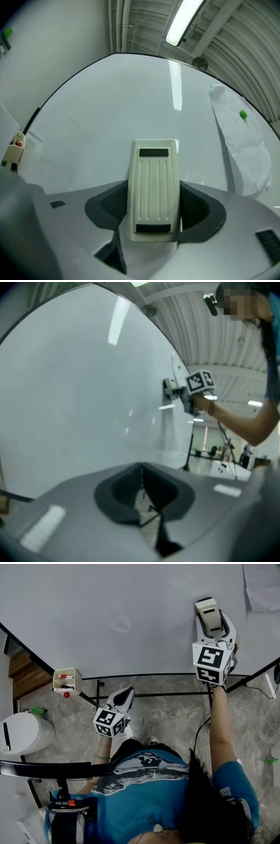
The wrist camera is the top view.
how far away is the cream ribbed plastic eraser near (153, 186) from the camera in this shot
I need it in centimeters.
7.4 cm
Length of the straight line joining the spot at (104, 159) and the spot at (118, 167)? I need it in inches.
1.1 in
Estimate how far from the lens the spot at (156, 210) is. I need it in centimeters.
6.2 cm
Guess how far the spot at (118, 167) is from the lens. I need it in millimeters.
124 mm
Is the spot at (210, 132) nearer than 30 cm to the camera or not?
yep
